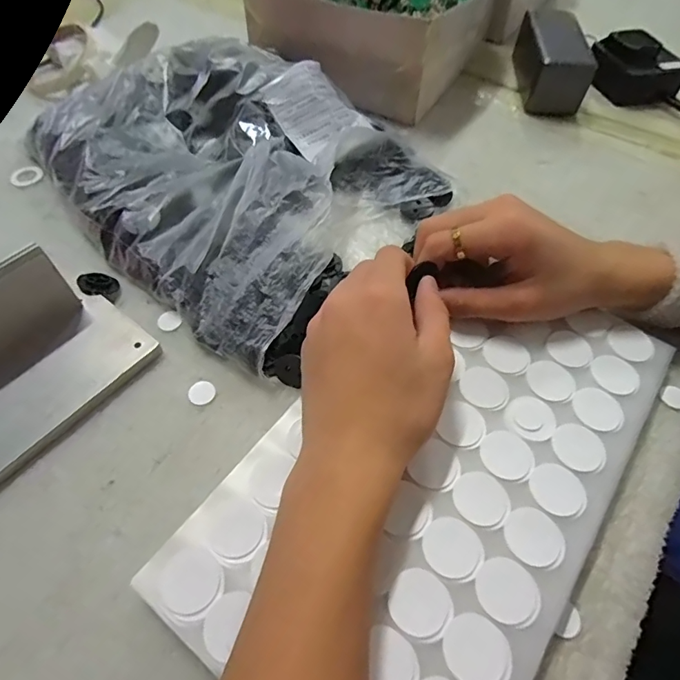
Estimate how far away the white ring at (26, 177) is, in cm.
39.5
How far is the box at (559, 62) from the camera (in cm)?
47.9
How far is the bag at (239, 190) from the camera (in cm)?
36.7
